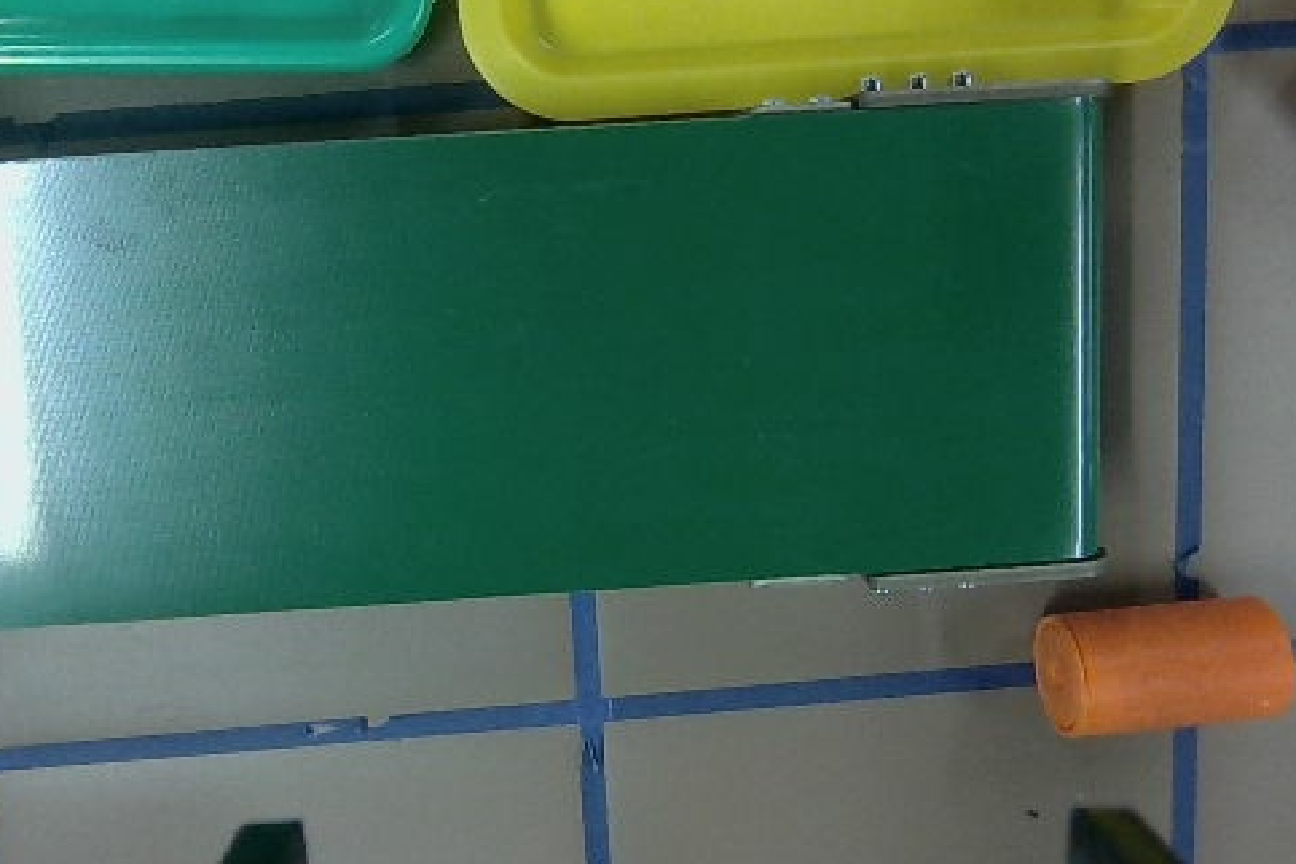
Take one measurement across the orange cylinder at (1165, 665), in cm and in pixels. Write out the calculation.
True size ≈ 4.5 cm
Edge pixels: (1159, 604), (1171, 727)
Size in the image = √((1171 - 1159)² + (727 - 604)²) = 124 px
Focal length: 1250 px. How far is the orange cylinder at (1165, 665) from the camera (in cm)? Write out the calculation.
Depth = focal length · true size / size in the image = 1250 · 4.5 / 124 = 45.4 cm
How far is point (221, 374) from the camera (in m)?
0.392
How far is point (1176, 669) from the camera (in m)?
0.455
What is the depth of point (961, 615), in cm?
49.1
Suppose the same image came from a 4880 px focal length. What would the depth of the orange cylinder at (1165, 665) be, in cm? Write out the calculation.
Depth = focal length · true size / size in the image = 4880 · 4.5 / 124 = 177.1 cm
